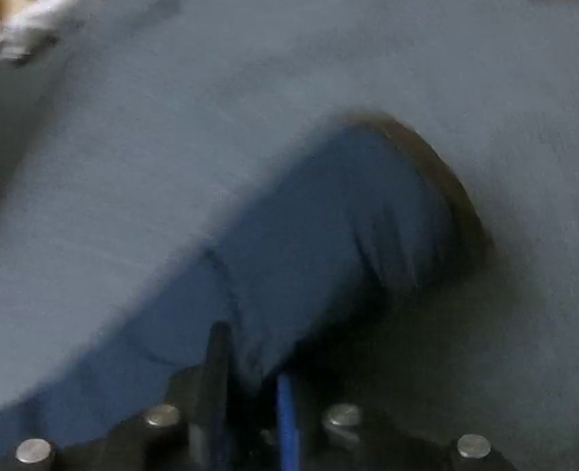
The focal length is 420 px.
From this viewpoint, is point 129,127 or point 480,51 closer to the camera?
point 480,51

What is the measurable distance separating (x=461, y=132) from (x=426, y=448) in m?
0.121

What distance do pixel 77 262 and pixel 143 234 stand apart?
54 millimetres

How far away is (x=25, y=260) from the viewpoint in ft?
0.825

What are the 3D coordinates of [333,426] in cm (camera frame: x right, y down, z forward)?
(1.0, 3.8, 7.7)

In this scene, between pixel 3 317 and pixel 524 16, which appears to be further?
pixel 3 317

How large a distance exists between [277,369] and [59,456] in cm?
5.6

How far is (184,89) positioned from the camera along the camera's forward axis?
0.248 meters

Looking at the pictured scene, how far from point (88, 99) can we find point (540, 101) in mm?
325

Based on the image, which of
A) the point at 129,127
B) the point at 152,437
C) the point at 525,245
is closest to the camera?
the point at 152,437

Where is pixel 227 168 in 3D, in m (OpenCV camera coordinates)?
(-0.030, -0.032, 0.199)

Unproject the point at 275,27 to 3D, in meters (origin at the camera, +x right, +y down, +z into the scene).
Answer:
(-0.006, -0.129, 0.235)

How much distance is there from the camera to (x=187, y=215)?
198mm

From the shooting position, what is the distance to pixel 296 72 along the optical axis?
0.208 meters

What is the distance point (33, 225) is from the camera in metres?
0.264

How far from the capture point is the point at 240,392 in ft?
0.327

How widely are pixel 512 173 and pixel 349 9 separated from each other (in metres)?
0.139

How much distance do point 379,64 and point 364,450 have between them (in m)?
0.169

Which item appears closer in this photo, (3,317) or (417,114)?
(417,114)

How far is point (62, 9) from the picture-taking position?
0.474 meters

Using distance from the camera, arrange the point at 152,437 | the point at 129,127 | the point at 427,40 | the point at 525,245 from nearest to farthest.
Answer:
the point at 152,437 → the point at 525,245 → the point at 427,40 → the point at 129,127

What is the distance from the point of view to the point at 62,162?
11.07 inches

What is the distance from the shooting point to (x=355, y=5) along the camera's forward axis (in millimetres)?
212
